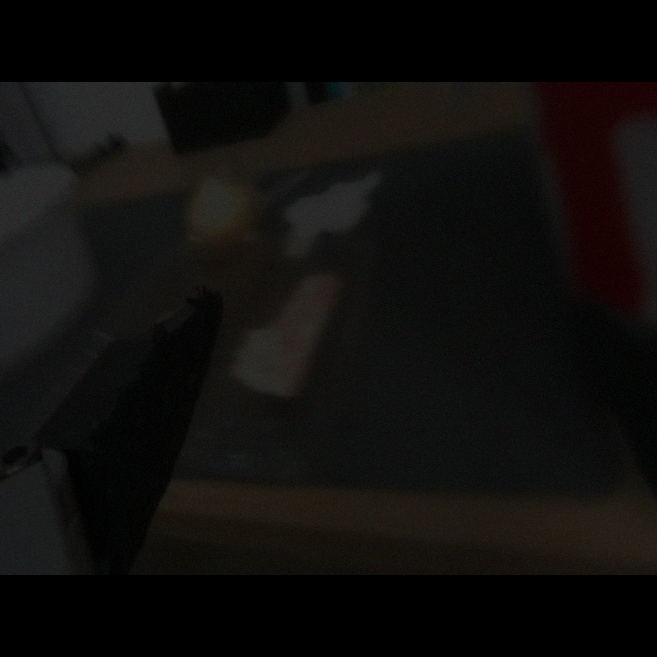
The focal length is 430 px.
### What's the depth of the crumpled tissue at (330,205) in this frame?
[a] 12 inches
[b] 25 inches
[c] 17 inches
[c]

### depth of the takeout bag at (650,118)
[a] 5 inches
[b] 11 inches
[a]

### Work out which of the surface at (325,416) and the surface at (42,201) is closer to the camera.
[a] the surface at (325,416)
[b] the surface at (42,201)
[a]

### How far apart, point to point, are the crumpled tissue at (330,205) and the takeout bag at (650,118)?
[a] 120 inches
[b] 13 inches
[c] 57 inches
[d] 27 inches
[b]

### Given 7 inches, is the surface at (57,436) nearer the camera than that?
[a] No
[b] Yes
[b]

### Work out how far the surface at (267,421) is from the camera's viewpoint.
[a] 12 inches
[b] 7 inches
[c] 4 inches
[a]

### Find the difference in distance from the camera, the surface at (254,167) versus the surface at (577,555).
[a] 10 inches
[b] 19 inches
[b]

